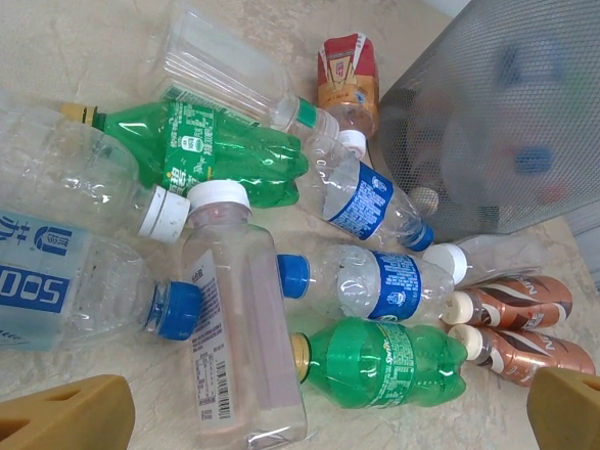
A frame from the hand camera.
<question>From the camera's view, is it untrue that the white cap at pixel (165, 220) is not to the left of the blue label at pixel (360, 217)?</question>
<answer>yes</answer>
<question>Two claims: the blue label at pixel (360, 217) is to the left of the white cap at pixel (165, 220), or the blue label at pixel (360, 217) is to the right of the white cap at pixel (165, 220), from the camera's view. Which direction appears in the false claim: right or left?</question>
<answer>left</answer>
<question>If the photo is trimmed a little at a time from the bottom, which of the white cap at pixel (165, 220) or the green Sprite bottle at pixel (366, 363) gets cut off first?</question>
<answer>the green Sprite bottle</answer>
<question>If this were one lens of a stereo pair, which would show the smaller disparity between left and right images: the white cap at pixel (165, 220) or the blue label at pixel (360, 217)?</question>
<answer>the blue label</answer>
